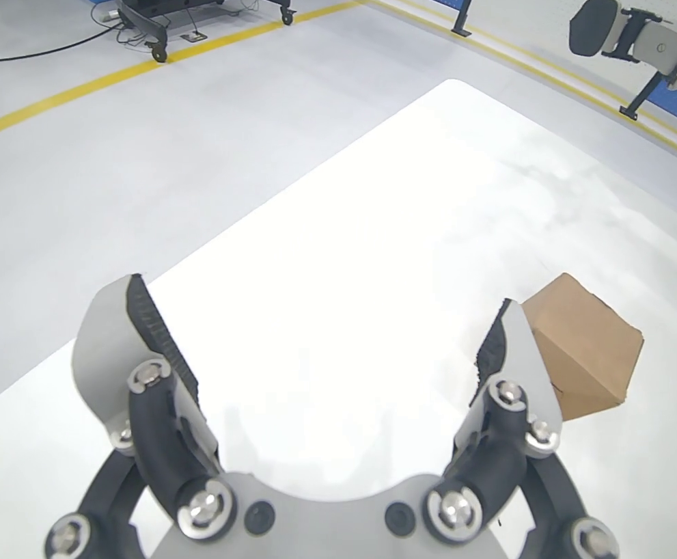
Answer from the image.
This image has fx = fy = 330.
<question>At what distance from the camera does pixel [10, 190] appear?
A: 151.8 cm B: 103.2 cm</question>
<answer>B</answer>
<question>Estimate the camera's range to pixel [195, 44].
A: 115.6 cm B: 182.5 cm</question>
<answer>B</answer>
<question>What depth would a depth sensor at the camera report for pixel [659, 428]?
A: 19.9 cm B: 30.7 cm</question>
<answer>B</answer>
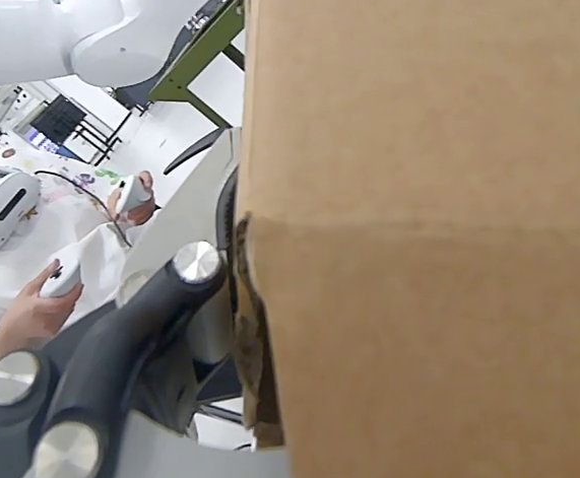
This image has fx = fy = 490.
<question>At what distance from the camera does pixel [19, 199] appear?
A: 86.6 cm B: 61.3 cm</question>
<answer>A</answer>
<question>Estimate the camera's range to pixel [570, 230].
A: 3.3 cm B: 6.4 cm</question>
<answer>B</answer>
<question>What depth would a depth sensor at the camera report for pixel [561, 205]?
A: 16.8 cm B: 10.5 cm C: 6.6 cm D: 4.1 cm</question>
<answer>C</answer>
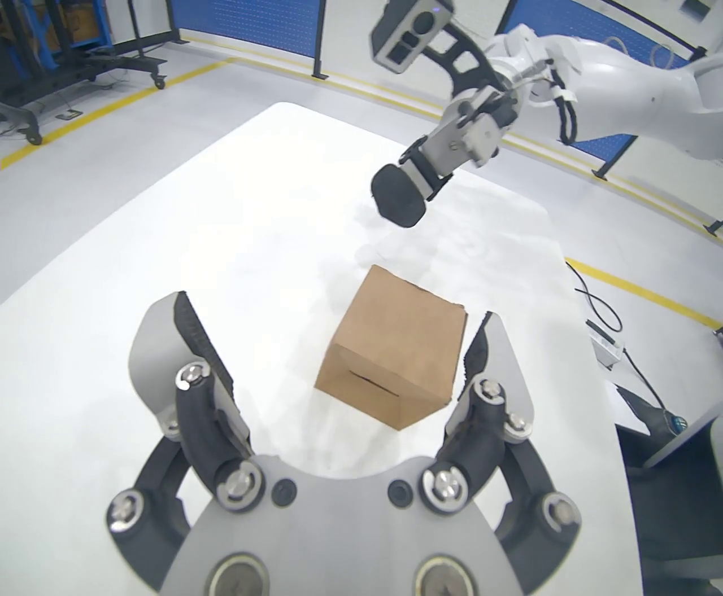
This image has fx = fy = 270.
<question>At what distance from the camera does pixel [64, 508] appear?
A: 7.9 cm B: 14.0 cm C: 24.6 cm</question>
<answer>B</answer>
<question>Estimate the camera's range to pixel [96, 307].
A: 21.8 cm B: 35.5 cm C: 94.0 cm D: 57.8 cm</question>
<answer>A</answer>
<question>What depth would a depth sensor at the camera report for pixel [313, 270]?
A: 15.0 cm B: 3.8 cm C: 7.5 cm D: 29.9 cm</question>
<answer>D</answer>
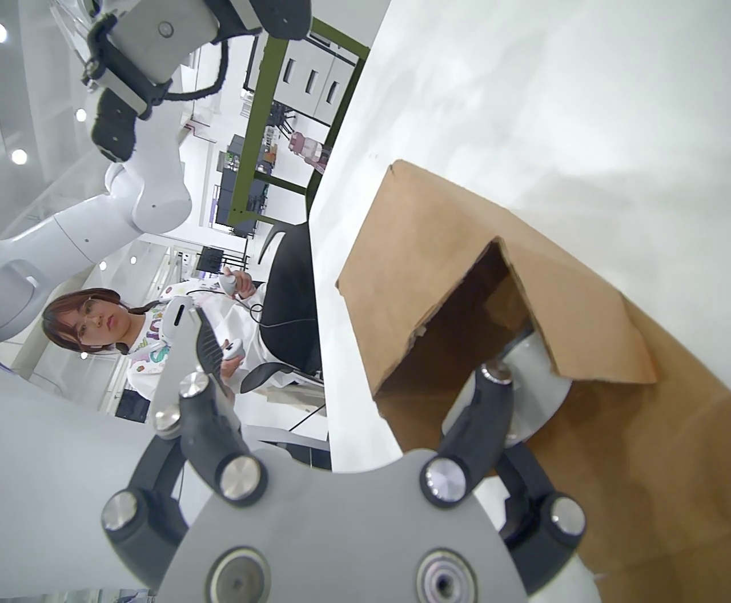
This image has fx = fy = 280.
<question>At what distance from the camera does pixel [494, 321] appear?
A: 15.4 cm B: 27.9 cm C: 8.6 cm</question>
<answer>A</answer>
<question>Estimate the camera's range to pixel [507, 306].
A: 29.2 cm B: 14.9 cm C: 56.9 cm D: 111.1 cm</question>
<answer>B</answer>
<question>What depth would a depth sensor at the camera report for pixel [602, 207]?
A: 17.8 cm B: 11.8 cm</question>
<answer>B</answer>
